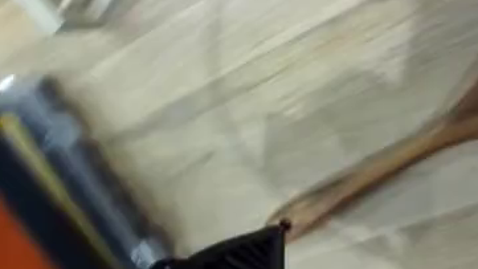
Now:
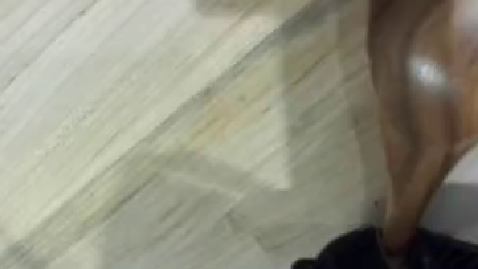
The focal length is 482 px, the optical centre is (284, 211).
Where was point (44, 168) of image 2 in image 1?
[218, 50]
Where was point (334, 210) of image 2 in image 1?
[395, 122]
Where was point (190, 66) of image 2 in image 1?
[325, 1]
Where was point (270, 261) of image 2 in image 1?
[342, 150]
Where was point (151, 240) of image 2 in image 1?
[269, 115]
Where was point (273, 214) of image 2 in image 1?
[353, 115]
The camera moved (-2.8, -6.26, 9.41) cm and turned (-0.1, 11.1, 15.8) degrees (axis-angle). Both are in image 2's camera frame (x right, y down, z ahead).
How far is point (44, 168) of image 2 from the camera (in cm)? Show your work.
Match in image 1: (218, 50)
Lens distortion: small
With the camera's turn undone = (218, 50) rotated by (0.1, -11.1, -15.8) degrees = (75, 79)
Parallax in y = 79 - 168 = -89 px
Pixels from centre = 79 - 211 = -132 px
Depth = (focal length * move down - pixels from centre * move ahead) / parallax = (482 * (-6.26) - (-132) * 9.41) / (-89) = (-3017.32 - (-1242.12)) / (-89) = -1775.2 / (-89) = 19.9 cm
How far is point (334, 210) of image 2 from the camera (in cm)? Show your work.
Match in image 1: (395, 122)
Lens distortion: small
With the camera's turn undone = (395, 122) rotated by (0.1, -11.1, -15.8) degrees = (273, 109)
Parallax in y = 109 - 210 = -101 px
Pixels from centre = 109 - 211 = -102 px
Depth = (focal length * move down - pixels from centre * move ahead) / parallax = (482 * (-6.26) - (-102) * 9.41) / (-101) = (-3017.32 - (-959.82)) / (-101) = -2057.5 / (-101) = 20.4 cm
